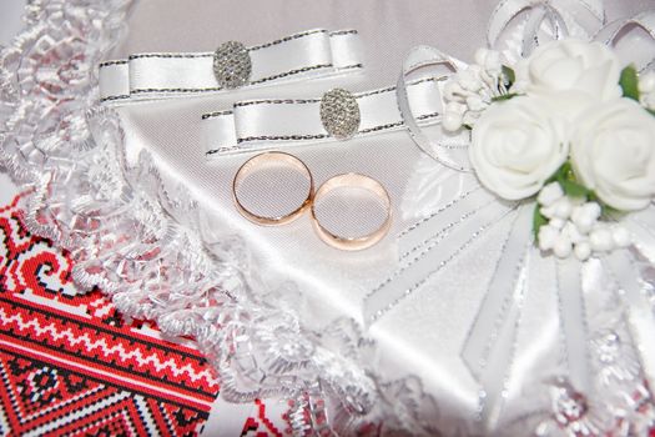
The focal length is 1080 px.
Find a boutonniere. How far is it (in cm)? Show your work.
Position in the image: (560, 139)
Opposite edges: (483, 49), (630, 241)
Size in the image = sqrt((630 - 483)^2 + (241 - 49)^2) = 242 px
Physical size: about 5.6 cm
Depth = focal length * physical size / size in the image = 1080 * 5.6 / 242 = 25.0 cm
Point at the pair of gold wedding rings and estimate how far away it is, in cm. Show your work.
Position in the image: (313, 200)
Opposite edges: (235, 175), (389, 224)
Size in the image = sqrt((389 - 235)^2 + (224 - 175)^2) = 162 px
Physical size: about 4.2 cm
Depth = focal length * physical size / size in the image = 1080 * 4.2 / 162 = 28.0 cm
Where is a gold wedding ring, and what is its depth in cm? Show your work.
Position in the image: (258, 166)
Opposite edges: (232, 189), (313, 182)
Size in the image = sqrt((313 - 232)^2 + (189 - 182)^2) = 81 px
Physical size: about 2.1 cm
Depth = focal length * physical size / size in the image = 1080 * 2.1 / 81 = 28.0 cm
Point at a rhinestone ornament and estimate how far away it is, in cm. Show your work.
Position in the image: (339, 114)
Opposite edges: (333, 89), (346, 139)
Size in the image = sqrt((346 - 333)^2 + (139 - 89)^2) = 52 px
Physical size: about 1.3 cm
Depth = focal length * physical size / size in the image = 1080 * 1.3 / 52 = 27.0 cm
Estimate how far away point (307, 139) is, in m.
0.285
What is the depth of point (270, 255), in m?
0.276
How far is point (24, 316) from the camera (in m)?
0.321
